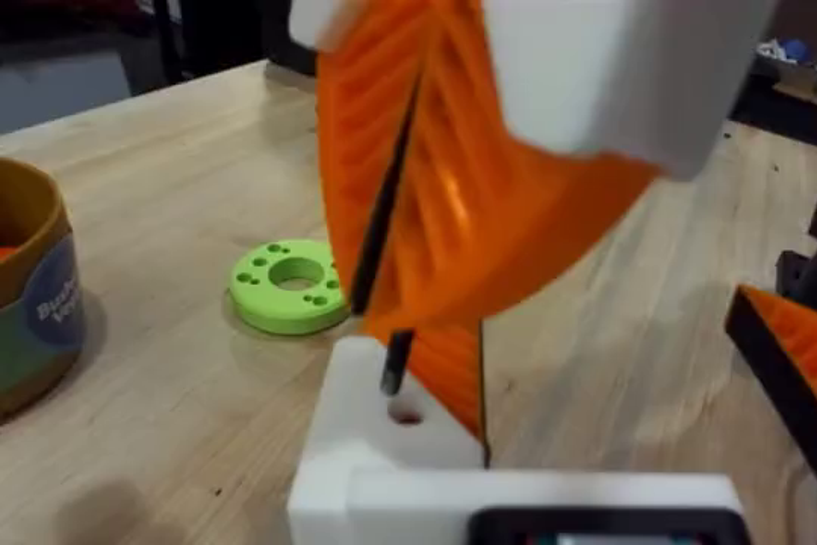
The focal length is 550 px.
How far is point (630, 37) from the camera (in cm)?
7.0
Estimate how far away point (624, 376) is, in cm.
39.7
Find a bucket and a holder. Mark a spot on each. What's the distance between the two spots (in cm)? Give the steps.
Bucket: at (27, 303), depth ≈ 26.9 cm
Holder: at (378, 464), depth ≈ 9.4 cm
Offset across the image ≈ 20.4 cm
Depth offset = 26.9 - 9.4 = 17.5 cm
Total distance = √(offset across the image² + depth offset²) = √(20.4² + 17.5²) = 26.9 cm
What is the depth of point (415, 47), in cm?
12.0
